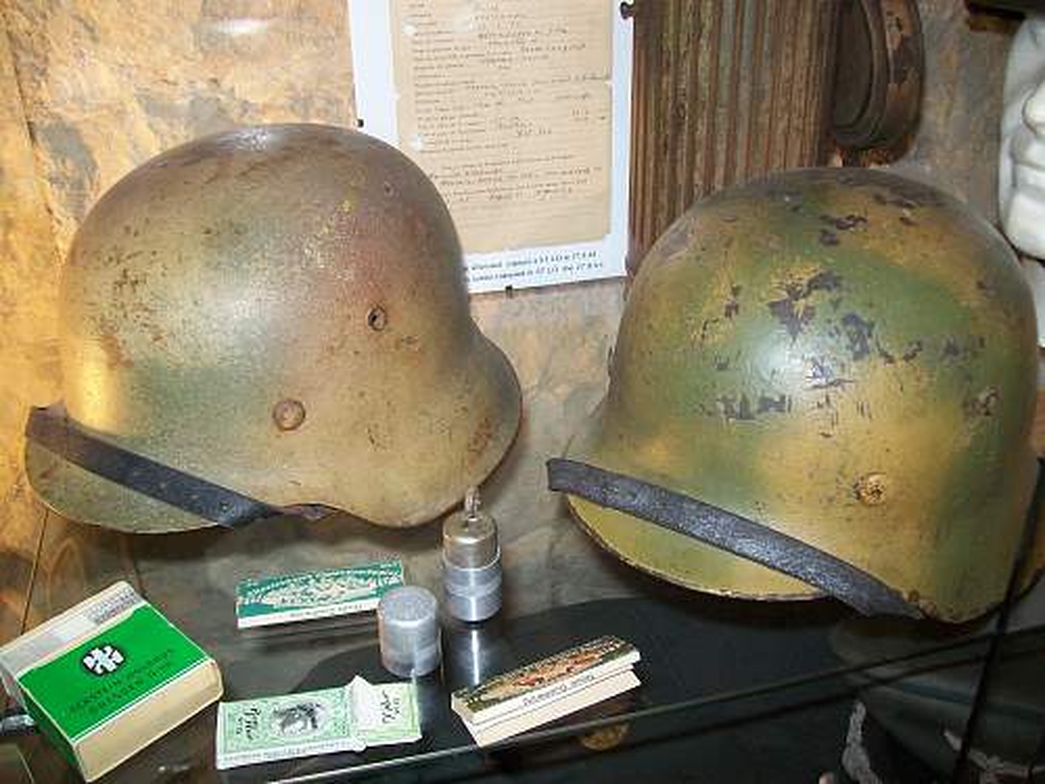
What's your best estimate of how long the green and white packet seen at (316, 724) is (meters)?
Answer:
0.105 meters
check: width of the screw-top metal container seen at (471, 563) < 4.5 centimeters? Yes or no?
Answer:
Yes
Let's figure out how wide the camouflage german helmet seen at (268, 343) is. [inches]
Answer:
9.0 inches
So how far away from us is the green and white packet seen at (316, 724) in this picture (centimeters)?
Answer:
79.5 centimeters
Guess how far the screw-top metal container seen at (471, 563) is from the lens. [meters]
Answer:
0.861 meters
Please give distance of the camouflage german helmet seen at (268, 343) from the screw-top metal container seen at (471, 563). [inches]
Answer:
7.2 inches
